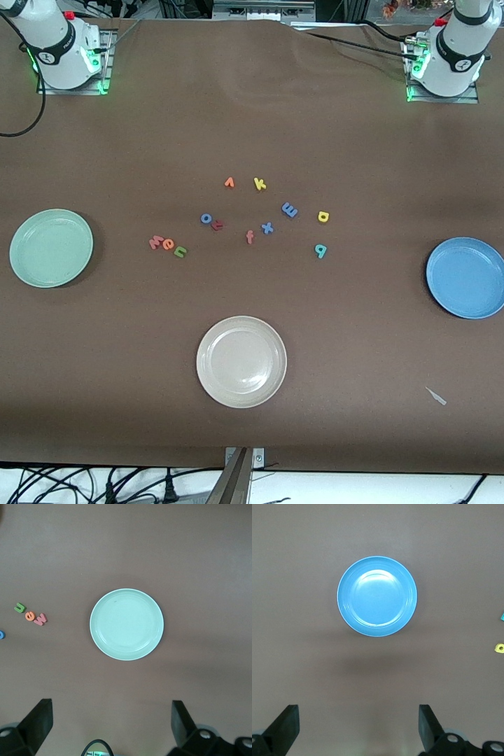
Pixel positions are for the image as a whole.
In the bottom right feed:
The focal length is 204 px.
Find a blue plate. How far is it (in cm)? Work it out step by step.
Position in the image: (376, 596)
Edges: (337, 596), (417, 596)
Apparent span = 417 − 337 = 80 px
Real span ≈ 19.8 cm
Distance from the camera = focal length × real span / apparent span = 204 × 19.8 / 80 = 50.5 cm
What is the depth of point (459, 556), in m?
0.501
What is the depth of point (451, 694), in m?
0.586
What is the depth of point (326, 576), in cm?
51.4
